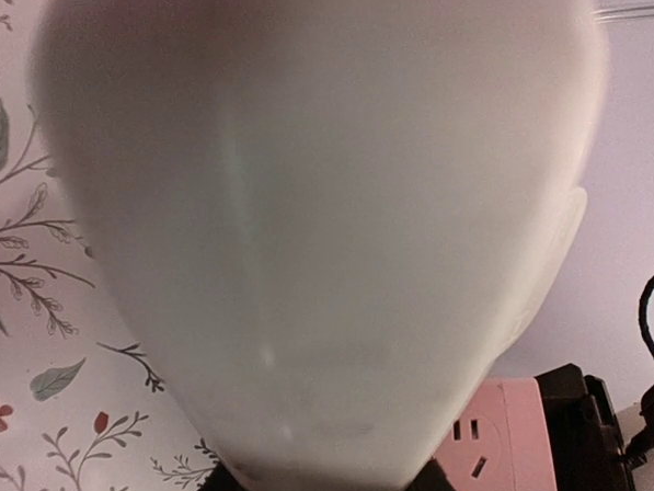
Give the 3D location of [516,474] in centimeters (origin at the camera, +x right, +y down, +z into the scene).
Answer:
(6.1, 7.4, 9.5)

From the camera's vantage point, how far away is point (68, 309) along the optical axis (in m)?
0.143

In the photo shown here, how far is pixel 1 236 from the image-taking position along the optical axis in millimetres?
118

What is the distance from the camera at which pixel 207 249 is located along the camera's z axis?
0.125 metres

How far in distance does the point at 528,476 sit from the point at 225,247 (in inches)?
5.05

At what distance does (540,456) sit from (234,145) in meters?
0.150

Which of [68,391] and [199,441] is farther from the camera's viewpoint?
[199,441]

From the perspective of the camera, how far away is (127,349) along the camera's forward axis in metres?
0.168

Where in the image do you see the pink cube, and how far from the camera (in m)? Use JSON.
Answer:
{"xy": [504, 441], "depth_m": 0.105}

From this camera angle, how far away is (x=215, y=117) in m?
0.121

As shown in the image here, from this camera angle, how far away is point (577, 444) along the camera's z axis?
0.138 metres

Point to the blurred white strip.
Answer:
(318, 221)

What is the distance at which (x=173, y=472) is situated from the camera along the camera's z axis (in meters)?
0.177

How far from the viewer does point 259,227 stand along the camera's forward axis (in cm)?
12.5

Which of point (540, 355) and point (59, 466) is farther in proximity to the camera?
point (540, 355)

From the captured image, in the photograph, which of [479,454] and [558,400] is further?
[558,400]

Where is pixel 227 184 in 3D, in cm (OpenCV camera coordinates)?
(-3.4, -2.1, 12.3)

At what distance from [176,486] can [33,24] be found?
0.263 m

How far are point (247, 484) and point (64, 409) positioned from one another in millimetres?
131
